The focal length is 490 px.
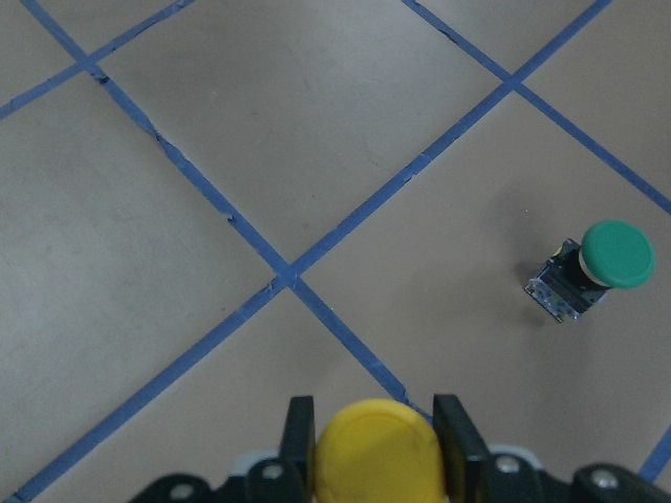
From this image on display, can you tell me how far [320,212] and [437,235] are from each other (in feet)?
0.273

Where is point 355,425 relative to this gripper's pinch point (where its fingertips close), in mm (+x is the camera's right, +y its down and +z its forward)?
(-6, 0, 0)

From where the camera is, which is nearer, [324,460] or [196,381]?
[324,460]

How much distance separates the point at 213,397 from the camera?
0.294 metres

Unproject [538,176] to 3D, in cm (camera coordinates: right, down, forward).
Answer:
(14.8, -5.5, 35.9)

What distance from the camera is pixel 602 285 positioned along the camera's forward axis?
0.269 meters

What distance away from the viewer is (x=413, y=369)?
0.304 metres

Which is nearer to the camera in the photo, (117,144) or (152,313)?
(152,313)

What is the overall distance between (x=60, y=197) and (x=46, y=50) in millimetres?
135

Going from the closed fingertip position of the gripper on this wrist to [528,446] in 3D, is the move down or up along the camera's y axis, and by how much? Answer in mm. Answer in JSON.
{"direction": "down", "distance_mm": 59}

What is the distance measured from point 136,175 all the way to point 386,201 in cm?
17.8

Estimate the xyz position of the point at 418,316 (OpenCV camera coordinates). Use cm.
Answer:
(5.3, 4.2, 31.6)

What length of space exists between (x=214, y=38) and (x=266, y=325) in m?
0.241

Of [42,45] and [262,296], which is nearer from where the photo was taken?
[262,296]

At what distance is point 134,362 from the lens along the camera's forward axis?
29.9cm

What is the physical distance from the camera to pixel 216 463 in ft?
0.920

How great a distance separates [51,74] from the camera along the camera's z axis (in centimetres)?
37.4

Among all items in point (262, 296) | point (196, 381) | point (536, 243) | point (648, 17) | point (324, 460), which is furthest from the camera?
point (648, 17)

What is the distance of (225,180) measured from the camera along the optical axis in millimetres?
347

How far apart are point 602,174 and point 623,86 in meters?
0.089

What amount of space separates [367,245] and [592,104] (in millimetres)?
220

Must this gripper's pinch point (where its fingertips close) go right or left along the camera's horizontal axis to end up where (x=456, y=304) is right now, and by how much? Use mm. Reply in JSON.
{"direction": "right", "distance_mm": 66}

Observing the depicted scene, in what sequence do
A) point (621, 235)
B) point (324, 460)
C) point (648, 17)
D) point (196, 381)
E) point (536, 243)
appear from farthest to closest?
point (648, 17) → point (536, 243) → point (196, 381) → point (621, 235) → point (324, 460)

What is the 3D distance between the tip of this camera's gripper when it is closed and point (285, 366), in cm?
14.9

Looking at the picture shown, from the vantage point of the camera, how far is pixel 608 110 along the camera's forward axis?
0.383 meters

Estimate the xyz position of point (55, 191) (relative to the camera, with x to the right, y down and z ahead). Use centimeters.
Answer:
(-19.7, -4.2, 33.9)

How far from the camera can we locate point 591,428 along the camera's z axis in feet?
0.968
